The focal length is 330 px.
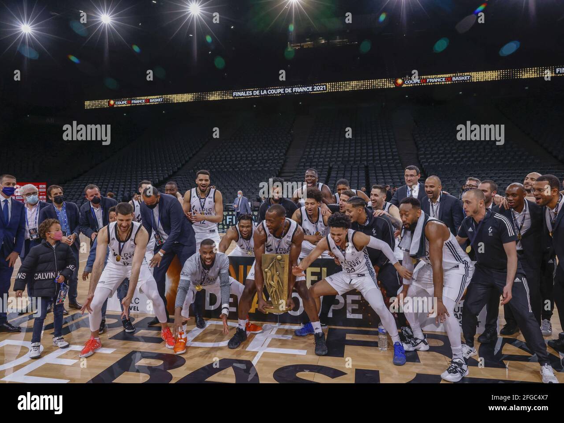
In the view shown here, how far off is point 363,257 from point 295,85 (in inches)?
697

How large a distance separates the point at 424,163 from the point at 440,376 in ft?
45.2

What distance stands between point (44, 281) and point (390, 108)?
70.2 ft

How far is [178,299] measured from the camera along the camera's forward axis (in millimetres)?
3779

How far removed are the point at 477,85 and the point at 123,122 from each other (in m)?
23.1

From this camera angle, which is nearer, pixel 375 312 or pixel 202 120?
pixel 375 312

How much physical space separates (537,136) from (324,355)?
1885cm

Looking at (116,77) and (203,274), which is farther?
(116,77)

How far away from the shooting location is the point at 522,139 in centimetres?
1689

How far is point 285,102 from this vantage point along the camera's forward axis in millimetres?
22109

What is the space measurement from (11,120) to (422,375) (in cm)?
2320

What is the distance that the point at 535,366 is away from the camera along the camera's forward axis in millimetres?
3335

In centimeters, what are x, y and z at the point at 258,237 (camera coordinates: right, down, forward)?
(-29, 32, 404)

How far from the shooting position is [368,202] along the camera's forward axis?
18.6 ft

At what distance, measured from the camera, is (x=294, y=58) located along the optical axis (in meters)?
20.8

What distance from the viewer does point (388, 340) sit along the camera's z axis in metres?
4.05

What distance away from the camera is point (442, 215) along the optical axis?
4432 millimetres

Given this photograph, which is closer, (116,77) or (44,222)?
(44,222)

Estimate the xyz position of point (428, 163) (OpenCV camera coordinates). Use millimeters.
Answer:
(6846, -2230, 15177)

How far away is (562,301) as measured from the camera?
3535 millimetres

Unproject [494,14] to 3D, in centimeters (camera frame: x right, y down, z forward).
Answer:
(1112, -1027, 1695)
